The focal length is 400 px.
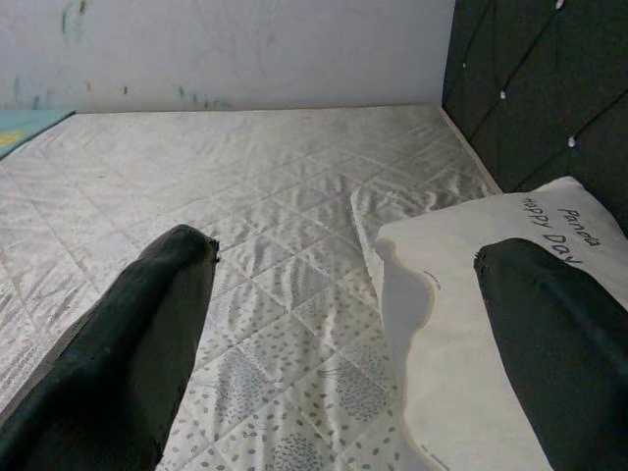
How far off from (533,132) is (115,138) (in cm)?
106.7

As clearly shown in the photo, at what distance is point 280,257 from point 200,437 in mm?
324

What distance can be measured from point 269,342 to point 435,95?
39.85 inches

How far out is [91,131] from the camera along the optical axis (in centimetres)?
118.8

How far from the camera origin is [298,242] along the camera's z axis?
29.32 inches

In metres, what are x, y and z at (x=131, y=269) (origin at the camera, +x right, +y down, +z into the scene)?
(-0.035, 0.007, 0.075)

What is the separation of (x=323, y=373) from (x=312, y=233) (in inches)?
11.95

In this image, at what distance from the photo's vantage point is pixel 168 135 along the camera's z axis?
1.150 metres

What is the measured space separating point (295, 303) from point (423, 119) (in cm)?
77.8

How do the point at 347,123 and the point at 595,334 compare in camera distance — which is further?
the point at 347,123

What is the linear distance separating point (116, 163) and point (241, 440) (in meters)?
0.821

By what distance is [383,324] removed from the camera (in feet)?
1.795

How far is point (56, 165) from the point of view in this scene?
3.374 ft

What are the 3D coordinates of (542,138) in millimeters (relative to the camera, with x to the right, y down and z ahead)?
(394, -163, 699)

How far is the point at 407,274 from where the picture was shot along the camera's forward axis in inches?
19.95

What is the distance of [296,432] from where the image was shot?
46.7 centimetres

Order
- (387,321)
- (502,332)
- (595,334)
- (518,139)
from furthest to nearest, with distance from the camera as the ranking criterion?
(518,139) > (387,321) > (502,332) > (595,334)

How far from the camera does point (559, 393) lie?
0.238 feet

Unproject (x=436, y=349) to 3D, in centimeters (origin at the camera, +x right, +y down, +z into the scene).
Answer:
(11.8, 11.8, 39.8)

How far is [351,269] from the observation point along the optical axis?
0.687 meters

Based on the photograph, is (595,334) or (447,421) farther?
(447,421)

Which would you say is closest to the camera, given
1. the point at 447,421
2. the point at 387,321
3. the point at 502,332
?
the point at 502,332

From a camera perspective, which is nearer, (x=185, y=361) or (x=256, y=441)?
(x=185, y=361)
